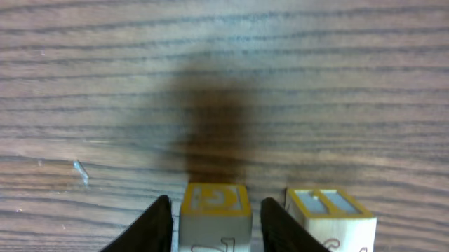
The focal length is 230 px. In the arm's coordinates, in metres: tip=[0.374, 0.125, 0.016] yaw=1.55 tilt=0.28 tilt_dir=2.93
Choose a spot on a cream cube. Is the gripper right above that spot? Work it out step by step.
Cream cube: pixel (215, 216)
Spot straight below the gripper: (221, 208)
Offset right in the picture ≈ -0.003 m
Offset up in the picture ≈ 0.003 m
Picture right, in the arm's axes = (cos(yaw), sin(yaw)) = (cos(1.55), sin(1.55)) = (0.021, 1.000)
Picture up, in the arm's axes = (-sin(yaw), cos(yaw)) = (-1.000, 0.021)
Move = offset right × picture right + offset up × picture up = -0.003 × (0.021, 1.000) + 0.003 × (-1.000, 0.021) = (-0.003, -0.003) m
Target = tip + move = (0.374, 0.125) + (-0.003, -0.003) = (0.371, 0.122) m
Distance to move = √((-0.003)² + (-0.003)²) = 0.004 m
Lined up (within 0.02 m)? 0.004 < 0.02, so yes
